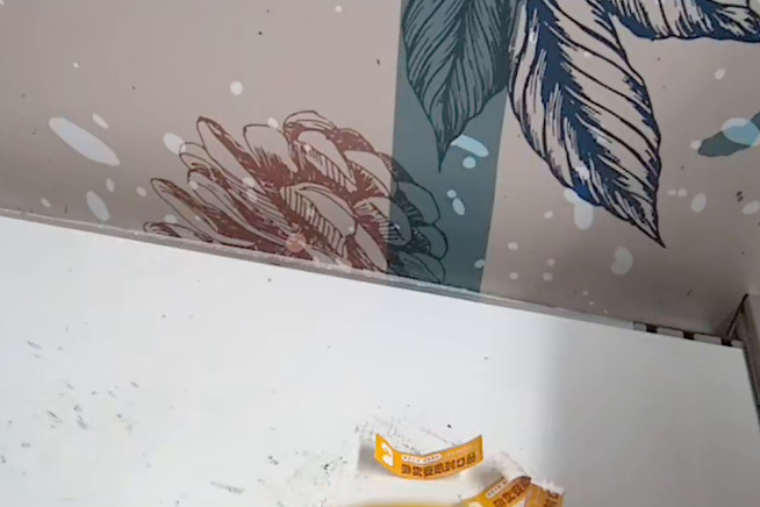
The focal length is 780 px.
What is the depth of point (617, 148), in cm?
58.9
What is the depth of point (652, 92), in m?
0.56
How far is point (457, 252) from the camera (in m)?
0.69
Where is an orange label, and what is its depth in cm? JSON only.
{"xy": [416, 466], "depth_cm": 49.9}
